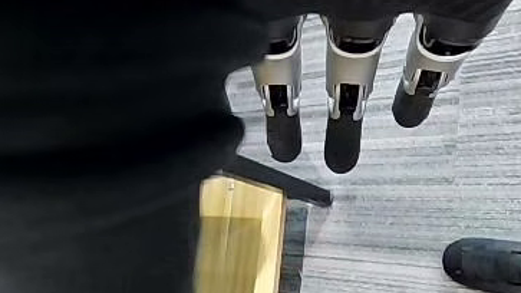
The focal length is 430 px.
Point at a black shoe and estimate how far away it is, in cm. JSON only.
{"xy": [500, 267], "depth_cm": 50.4}
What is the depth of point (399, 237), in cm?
59.8
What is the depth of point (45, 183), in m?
0.04
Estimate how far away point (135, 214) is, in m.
0.05
